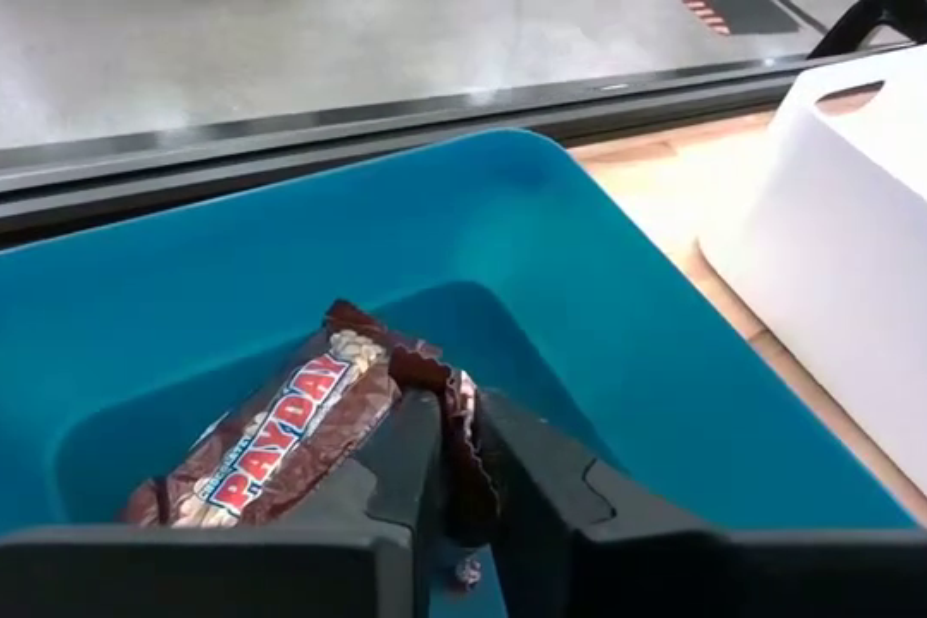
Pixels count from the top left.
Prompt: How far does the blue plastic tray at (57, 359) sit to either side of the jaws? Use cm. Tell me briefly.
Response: 10.8 cm left, more or less.

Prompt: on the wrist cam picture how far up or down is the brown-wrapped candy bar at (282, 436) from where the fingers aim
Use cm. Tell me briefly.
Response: Around 3.2 cm down, I think.

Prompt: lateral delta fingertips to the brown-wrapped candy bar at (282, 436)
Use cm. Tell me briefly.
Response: Close to 4.6 cm left.

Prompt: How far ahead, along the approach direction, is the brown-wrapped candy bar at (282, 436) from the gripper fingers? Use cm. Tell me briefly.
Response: Close to 4.1 cm.

